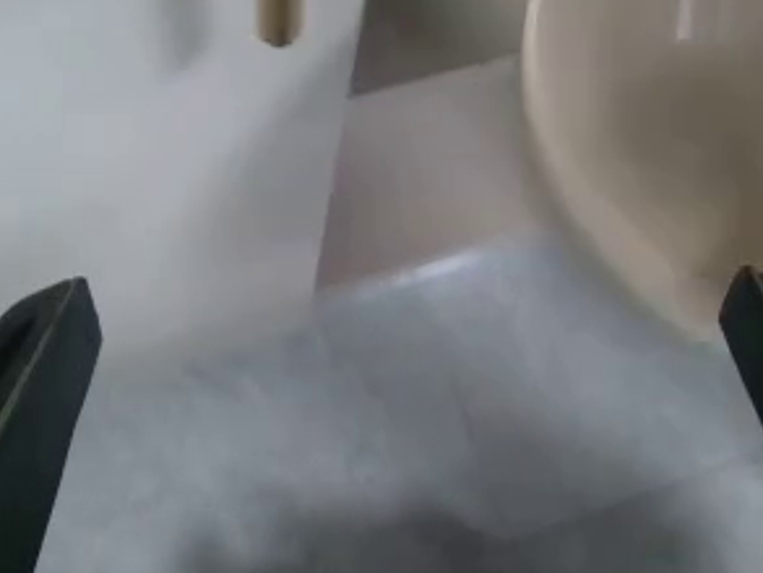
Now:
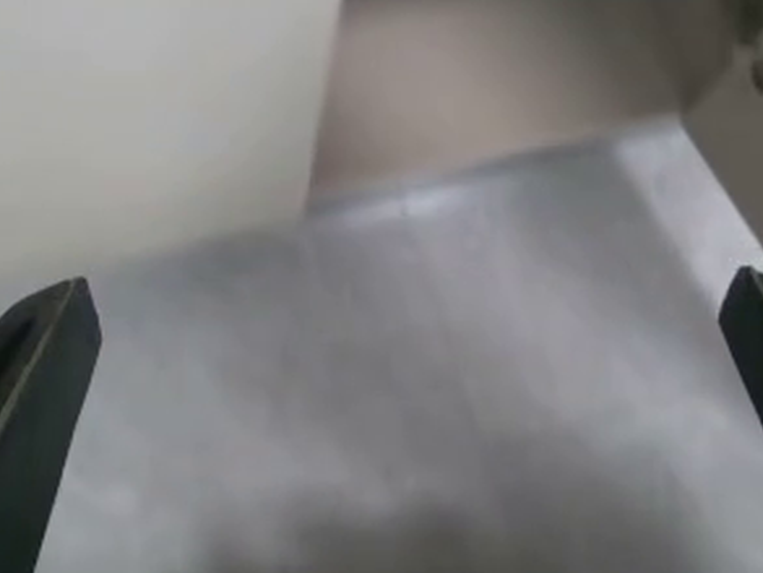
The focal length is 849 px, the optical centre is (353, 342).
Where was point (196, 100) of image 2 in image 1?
[172, 256]
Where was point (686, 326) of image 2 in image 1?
[732, 384]
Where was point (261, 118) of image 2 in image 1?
[250, 253]
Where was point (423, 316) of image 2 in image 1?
[444, 397]
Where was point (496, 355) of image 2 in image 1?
[526, 434]
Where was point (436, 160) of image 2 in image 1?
[450, 238]
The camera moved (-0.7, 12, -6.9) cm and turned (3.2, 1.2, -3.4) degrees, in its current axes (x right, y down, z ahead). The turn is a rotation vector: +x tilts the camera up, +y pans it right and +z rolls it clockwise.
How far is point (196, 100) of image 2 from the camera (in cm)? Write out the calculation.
Same point in image 1: (172, 256)
Lens distortion: small
With the camera's turn undone = (172, 256) rotated by (-3.2, -1.2, 3.4) degrees = (158, 292)
Disparity in y = 292 - 100 = 192 px
Pixels from centre = 292 - 342 = -50 px
Depth = (focal length * move down - pixels from centre * move ahead) / disparity = (849 * 12 - (-50) * (-6.9)) / 192 = (10188 - 345) / 192 = 9843 / 192 = 51.3 cm
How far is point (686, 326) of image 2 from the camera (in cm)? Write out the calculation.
Same point in image 1: (732, 384)
Lens distortion: small
With the camera's turn undone = (732, 384) rotated by (-3.2, -1.2, 3.4) degrees = (708, 453)
Disparity in y = 453 - 326 = 127 px
Pixels from centre = 453 - 342 = 111 px
Depth = (focal length * move down - pixels from centre * move ahead) / disparity = (849 * 12 - 111 * (-6.9)) / 127 = (10188 - (-765.9)) / 127 = 10953.9 / 127 = 86.3 cm
